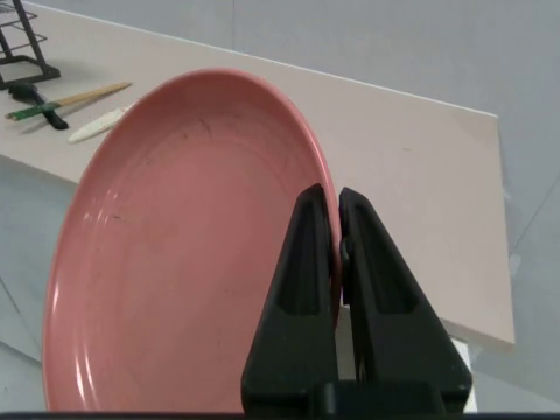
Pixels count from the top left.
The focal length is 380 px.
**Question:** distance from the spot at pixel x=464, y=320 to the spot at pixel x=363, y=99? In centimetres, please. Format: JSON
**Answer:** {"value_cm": 49.6}

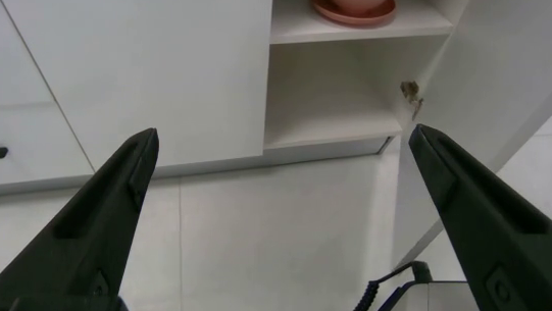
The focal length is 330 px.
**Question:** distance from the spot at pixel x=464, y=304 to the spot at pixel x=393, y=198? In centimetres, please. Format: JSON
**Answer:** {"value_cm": 44.6}

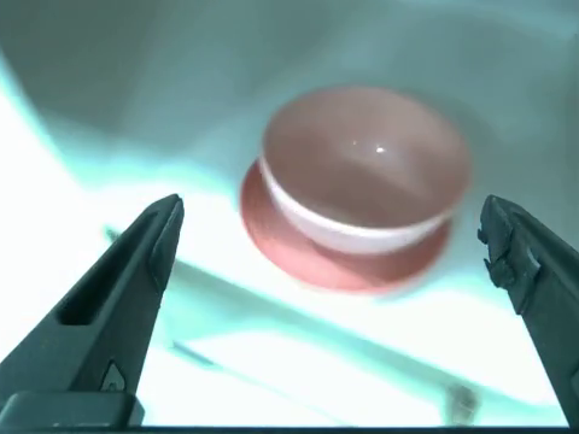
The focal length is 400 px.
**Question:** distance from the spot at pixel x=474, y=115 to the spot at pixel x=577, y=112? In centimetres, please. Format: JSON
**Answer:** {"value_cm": 11.5}

